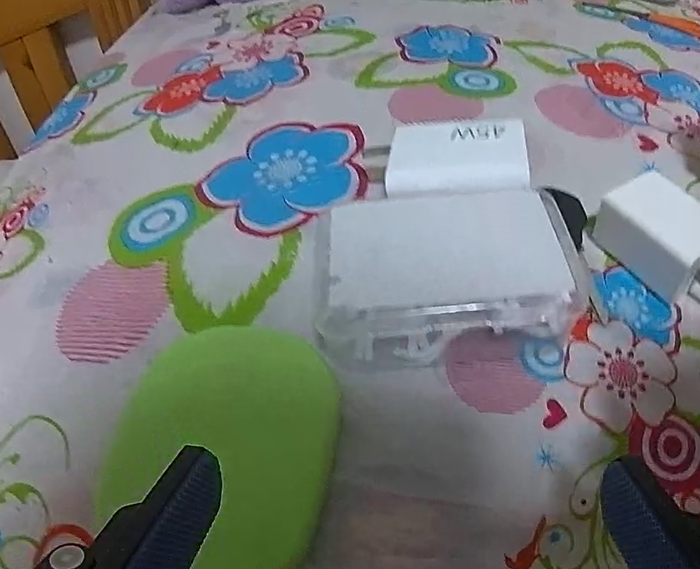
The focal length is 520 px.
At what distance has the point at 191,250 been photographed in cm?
21.5

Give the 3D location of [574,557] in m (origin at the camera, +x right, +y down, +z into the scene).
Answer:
(0.060, 0.075, 0.117)

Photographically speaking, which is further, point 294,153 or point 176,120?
point 176,120

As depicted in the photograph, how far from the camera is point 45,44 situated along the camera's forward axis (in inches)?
21.34

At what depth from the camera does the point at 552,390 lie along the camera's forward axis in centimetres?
15.2

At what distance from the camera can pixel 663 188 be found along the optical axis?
0.178m

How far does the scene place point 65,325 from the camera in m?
0.196

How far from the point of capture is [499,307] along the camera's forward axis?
0.145 m

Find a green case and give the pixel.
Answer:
(223, 455)

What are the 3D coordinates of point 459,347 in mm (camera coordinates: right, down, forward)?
(37, 21, 168)

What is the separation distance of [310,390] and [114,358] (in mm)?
83

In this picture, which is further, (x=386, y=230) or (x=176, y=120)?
(x=176, y=120)

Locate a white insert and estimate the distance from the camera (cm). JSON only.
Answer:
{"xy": [448, 263], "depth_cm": 15.5}

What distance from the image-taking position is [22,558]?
0.130 m

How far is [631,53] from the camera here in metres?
0.321

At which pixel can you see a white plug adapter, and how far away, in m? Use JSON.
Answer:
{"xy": [661, 234], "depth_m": 0.161}

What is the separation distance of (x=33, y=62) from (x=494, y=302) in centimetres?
70.4

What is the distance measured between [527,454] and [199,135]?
9.59 inches

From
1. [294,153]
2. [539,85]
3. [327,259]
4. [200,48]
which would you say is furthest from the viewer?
[200,48]

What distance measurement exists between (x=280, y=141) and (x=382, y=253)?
0.133 m
